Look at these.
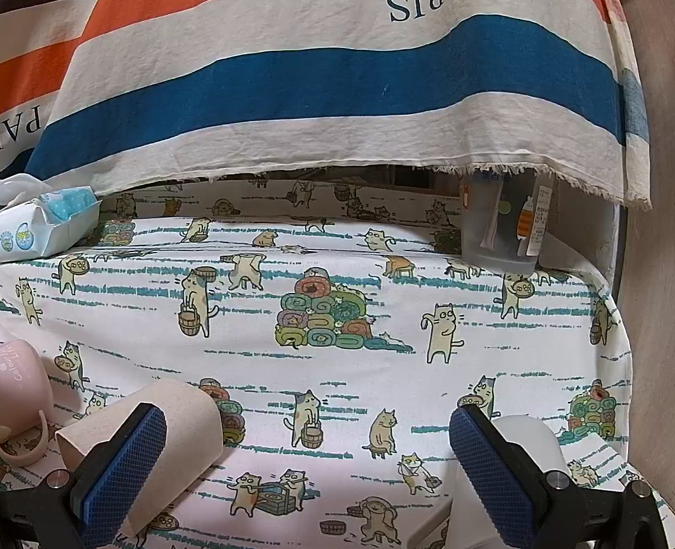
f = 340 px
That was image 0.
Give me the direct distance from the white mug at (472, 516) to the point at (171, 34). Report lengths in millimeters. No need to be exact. 435
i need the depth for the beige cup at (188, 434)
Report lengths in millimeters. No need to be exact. 188
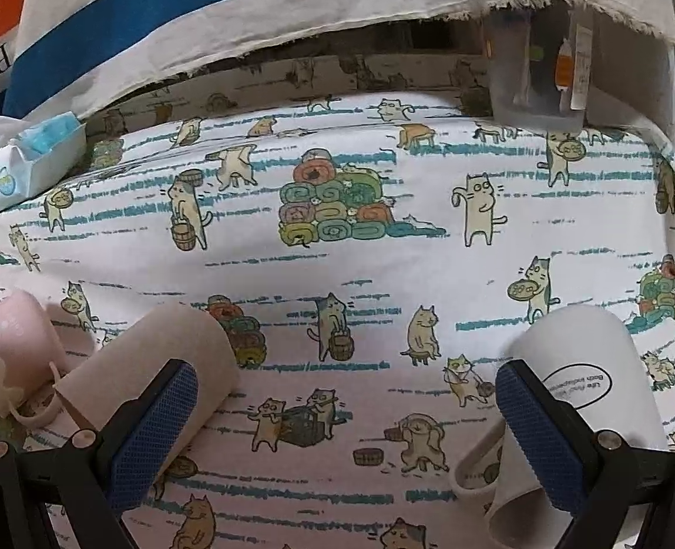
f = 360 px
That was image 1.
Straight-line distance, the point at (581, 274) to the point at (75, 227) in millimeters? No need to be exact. 406
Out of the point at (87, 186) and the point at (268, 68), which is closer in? point at (87, 186)
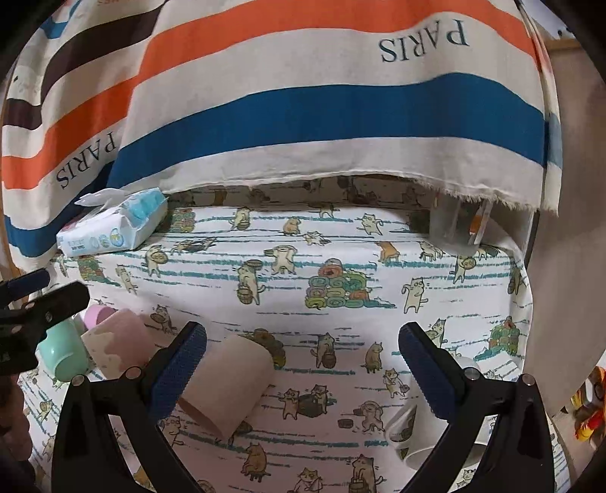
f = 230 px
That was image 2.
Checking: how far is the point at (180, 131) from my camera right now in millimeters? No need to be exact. 247
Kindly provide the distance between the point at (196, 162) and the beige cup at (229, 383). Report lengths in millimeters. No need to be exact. 276
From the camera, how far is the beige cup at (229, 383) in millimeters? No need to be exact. 187
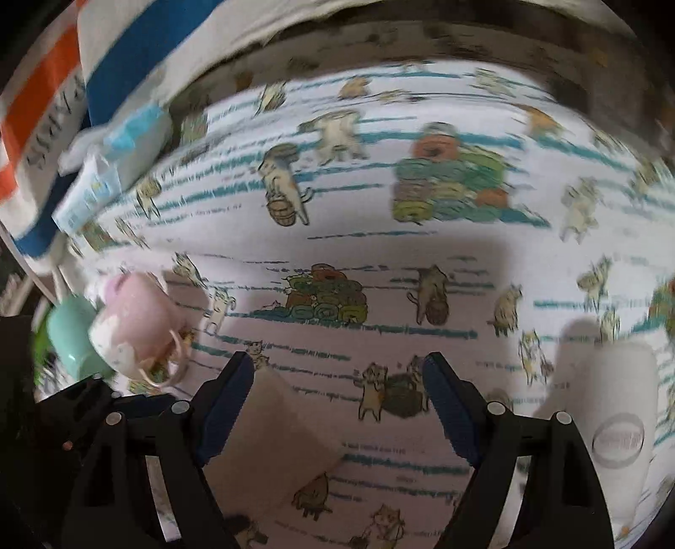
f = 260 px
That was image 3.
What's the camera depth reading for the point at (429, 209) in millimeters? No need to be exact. 141
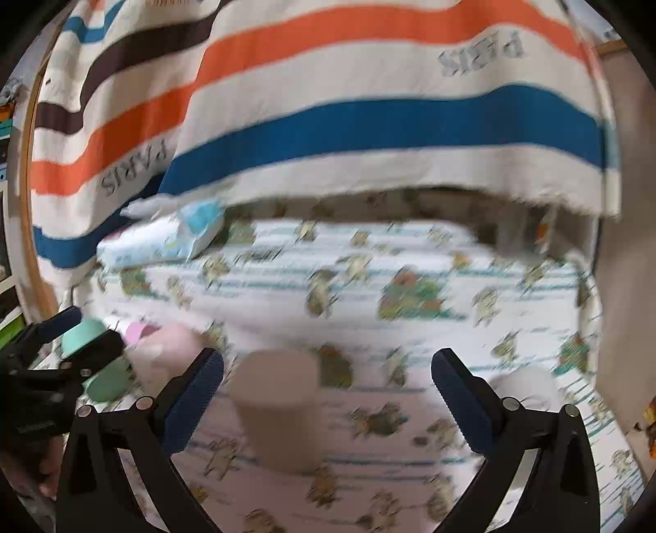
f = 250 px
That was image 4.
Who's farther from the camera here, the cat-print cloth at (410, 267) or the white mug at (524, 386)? cat-print cloth
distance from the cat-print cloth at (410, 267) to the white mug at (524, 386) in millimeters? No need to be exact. 173
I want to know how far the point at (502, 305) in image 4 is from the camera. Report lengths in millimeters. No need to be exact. 252
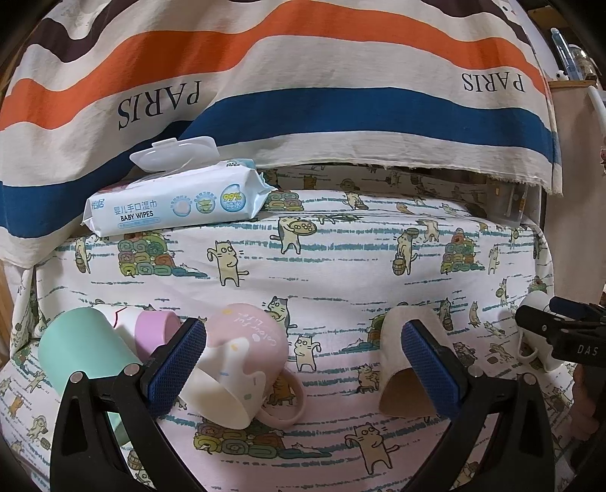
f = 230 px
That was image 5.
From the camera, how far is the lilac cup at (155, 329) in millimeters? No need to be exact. 188
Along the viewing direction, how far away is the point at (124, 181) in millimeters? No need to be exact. 224
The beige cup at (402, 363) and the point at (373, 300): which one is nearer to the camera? beige cup at (402, 363)
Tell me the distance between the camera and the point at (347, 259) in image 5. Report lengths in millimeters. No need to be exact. 243
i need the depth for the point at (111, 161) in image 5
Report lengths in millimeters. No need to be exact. 180
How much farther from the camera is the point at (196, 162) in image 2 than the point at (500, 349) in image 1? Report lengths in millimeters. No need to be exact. 37
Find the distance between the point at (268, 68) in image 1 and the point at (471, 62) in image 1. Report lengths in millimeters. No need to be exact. 213
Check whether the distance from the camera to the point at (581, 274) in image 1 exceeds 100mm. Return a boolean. true
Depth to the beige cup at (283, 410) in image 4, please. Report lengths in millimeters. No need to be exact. 146
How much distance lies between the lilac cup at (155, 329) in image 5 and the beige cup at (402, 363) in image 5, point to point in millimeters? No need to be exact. 230
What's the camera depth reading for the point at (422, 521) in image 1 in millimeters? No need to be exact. 141
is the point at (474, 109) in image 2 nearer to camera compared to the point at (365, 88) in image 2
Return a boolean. true
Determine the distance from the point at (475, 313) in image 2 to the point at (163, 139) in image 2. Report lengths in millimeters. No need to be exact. 508
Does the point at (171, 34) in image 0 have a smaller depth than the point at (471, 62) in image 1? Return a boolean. true
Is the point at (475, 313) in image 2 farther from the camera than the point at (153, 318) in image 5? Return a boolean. true
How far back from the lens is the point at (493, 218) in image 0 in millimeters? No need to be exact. 258
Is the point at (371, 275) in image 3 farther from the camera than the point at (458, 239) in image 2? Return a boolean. false
